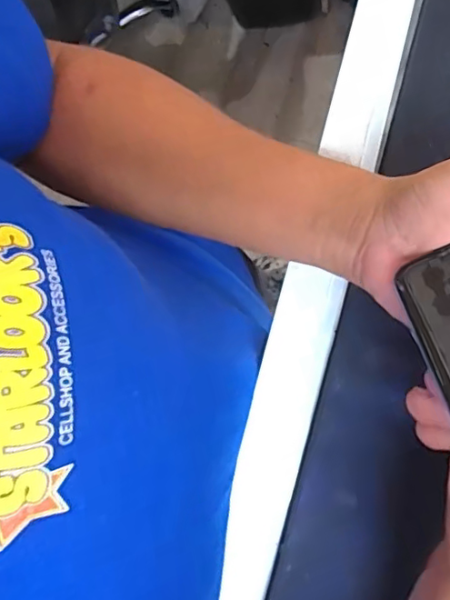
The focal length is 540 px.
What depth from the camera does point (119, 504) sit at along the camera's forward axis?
0.21 meters

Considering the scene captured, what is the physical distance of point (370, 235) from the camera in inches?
9.93

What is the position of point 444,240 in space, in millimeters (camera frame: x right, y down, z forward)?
(100, -28, 231)

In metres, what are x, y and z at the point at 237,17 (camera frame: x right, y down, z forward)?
(0.036, -0.763, 1.358)

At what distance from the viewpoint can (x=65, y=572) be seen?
0.638ft

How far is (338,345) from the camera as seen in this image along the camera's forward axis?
0.33 meters

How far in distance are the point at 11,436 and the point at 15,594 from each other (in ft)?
0.13

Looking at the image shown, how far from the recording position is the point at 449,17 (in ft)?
1.05

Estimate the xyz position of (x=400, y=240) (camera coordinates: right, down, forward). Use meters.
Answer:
(0.083, -0.029, 0.243)

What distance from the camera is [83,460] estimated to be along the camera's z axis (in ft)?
0.64

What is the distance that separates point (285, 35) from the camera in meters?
1.40

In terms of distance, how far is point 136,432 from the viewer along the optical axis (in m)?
0.22

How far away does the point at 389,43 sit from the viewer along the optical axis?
0.35 m
